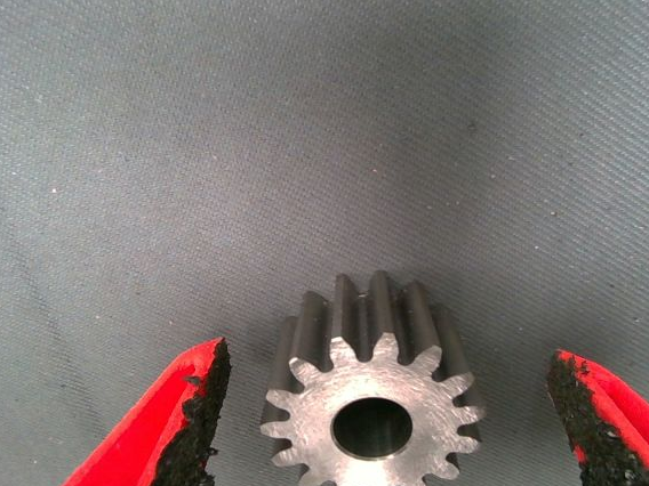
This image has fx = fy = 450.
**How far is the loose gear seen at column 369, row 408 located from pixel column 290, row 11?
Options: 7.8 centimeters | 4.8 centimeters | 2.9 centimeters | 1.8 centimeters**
7.8 centimeters

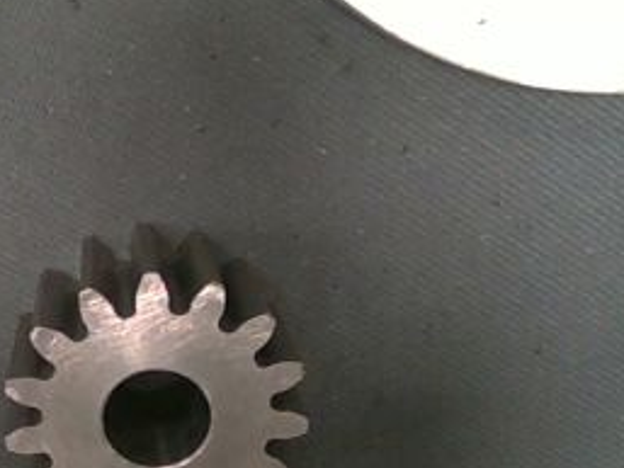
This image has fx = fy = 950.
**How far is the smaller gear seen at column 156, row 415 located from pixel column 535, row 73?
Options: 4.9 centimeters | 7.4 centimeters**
7.4 centimeters

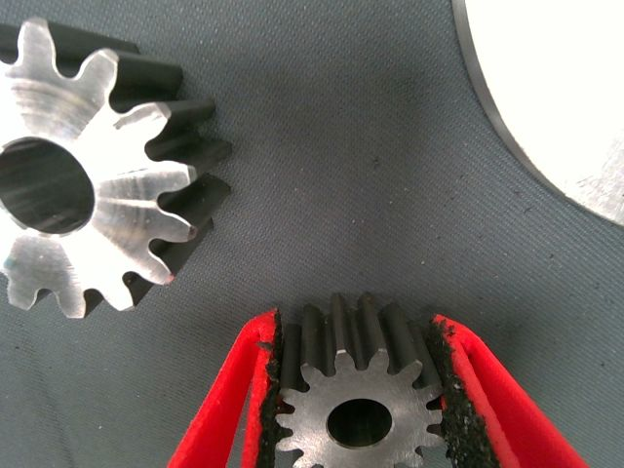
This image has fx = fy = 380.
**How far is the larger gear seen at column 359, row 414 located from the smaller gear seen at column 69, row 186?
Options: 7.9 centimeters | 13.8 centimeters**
7.9 centimeters

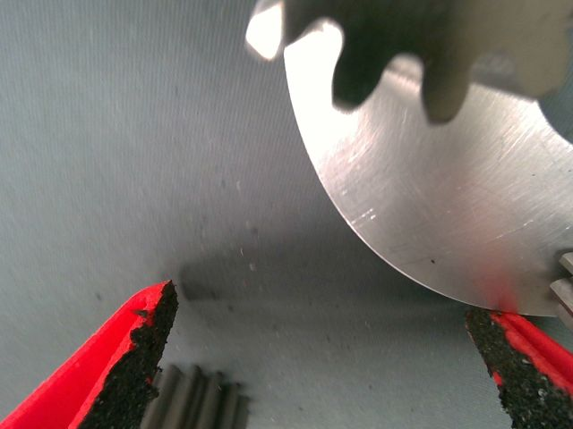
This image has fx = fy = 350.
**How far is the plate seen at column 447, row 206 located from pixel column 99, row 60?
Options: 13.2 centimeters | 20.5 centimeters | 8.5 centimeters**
8.5 centimeters

